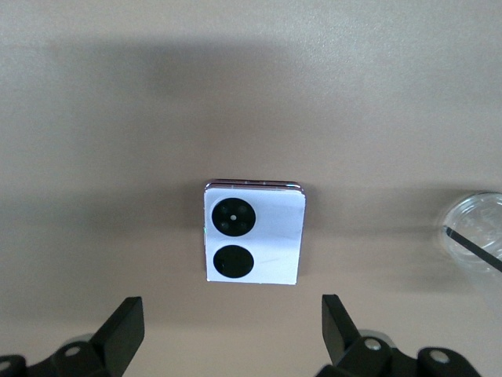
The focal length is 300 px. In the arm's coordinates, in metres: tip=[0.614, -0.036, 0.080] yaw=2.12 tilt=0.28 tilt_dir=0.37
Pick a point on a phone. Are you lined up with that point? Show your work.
Phone: at (253, 217)
Spot straight below the gripper: (242, 231)
Gap right in the image ≈ 0.008 m
Gap up in the image ≈ 0.011 m
Image right, in the arm's axes = (cos(yaw), sin(yaw)) = (cos(2.12), sin(2.12)) = (-0.522, 0.853)
Image up, in the arm's axes = (-sin(yaw), cos(yaw)) = (-0.853, -0.522)
Move = gap right × image right + gap up × image up = 0.008 × (-0.522, 0.853) + 0.011 × (-0.853, -0.522) = (-0.014, 0.001) m
Target = tip + move = (0.614, -0.036) + (-0.014, 0.001) = (0.600, -0.035) m
Distance to move = √((-0.014)² + 0.001²) = 0.014 m
Lined up (within 0.02 m)? 0.014 < 0.02, so yes
